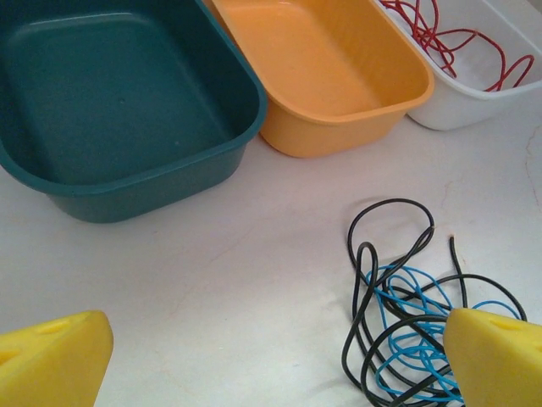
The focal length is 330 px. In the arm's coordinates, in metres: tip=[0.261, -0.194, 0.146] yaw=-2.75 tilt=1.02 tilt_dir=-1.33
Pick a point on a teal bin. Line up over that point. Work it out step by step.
Teal bin: at (132, 105)
Spot straight below the gripper: (226, 371)
Gap right in the picture ≈ -0.095 m
Gap up in the picture ≈ 0.200 m
Picture right, in the arm's axes = (cos(yaw), sin(yaw)) = (cos(-2.75), sin(-2.75)) = (-0.924, -0.382)
Picture up, in the arm's axes = (-sin(yaw), cos(yaw)) = (0.382, -0.924)
Move = gap right × picture right + gap up × picture up = -0.095 × (-0.924, -0.382) + 0.200 × (0.382, -0.924) = (0.164, -0.149) m
Goal = tip + move = (0.261, -0.194) + (0.164, -0.149) = (0.425, -0.343) m
Distance to move = √(0.164² + (-0.149)²) = 0.222 m
Lined up before the move (within 0.02 m)? 0.222 ≥ 0.02, so no
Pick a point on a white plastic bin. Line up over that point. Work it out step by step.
White plastic bin: at (456, 105)
Spot straight below the gripper: (226, 371)
Gap right in the picture ≈ 0.193 m
Gap up in the picture ≈ 0.220 m
Picture right, in the arm's axes = (cos(yaw), sin(yaw)) = (cos(-2.75), sin(-2.75)) = (-0.924, -0.382)
Picture up, in the arm's axes = (-sin(yaw), cos(yaw)) = (0.382, -0.924)
Move = gap right × picture right + gap up × picture up = 0.193 × (-0.924, -0.382) + 0.220 × (0.382, -0.924) = (-0.094, -0.277) m
Goal = tip + move = (0.261, -0.194) + (-0.094, -0.277) = (0.167, -0.471) m
Distance to move = √((-0.094)² + (-0.277)²) = 0.293 m
Lined up before the move (within 0.02 m)? 0.293 ≥ 0.02, so no
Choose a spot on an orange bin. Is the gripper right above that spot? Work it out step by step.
Orange bin: at (341, 75)
Spot straight below the gripper: (226, 371)
Gap right in the picture ≈ 0.104 m
Gap up in the picture ≈ 0.288 m
Picture right, in the arm's axes = (cos(yaw), sin(yaw)) = (cos(-2.75), sin(-2.75)) = (-0.924, -0.382)
Picture up, in the arm's axes = (-sin(yaw), cos(yaw)) = (0.382, -0.924)
Move = gap right × picture right + gap up × picture up = 0.104 × (-0.924, -0.382) + 0.288 × (0.382, -0.924) = (0.014, -0.306) m
Goal = tip + move = (0.261, -0.194) + (0.014, -0.306) = (0.275, -0.500) m
Distance to move = √(0.014² + (-0.306)²) = 0.306 m
Lined up (within 0.02 m)? 0.306 ≥ 0.02, so no
